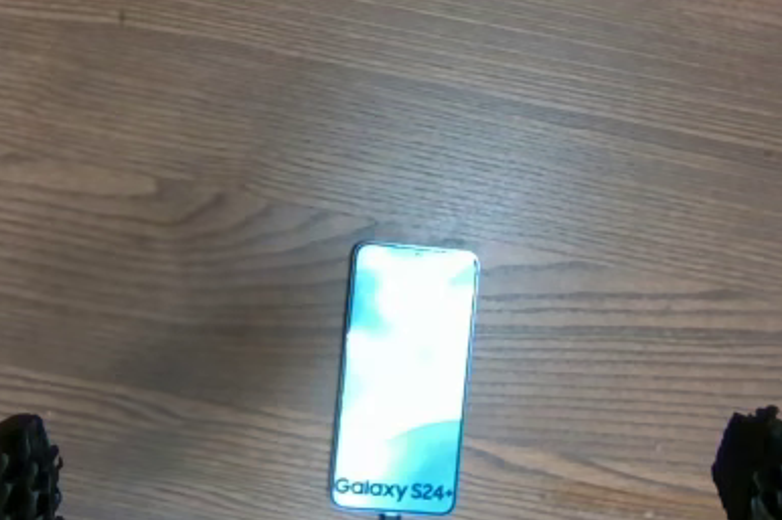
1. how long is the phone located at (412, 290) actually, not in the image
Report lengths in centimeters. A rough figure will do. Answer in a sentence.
From one end to the other, the phone located at (412, 290) is roughly 16 centimeters.
